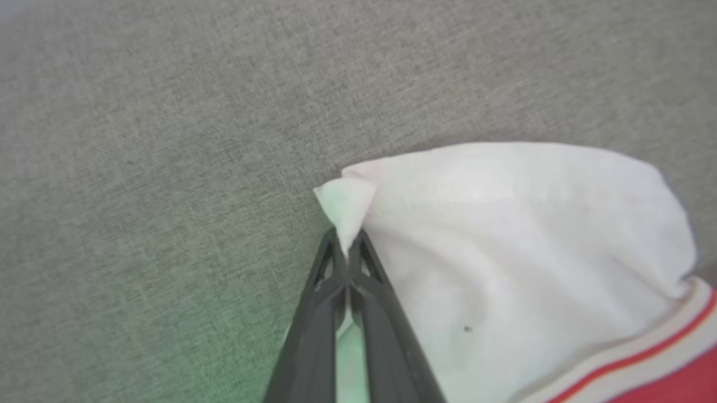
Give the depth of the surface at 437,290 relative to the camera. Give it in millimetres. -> 102 mm
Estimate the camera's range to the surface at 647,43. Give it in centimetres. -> 12.1 cm
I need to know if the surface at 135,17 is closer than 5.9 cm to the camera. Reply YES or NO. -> NO
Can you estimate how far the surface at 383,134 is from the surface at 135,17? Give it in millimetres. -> 103 mm
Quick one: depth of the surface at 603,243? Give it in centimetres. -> 10.5 cm
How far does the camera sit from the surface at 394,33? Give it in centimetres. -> 11.1 cm
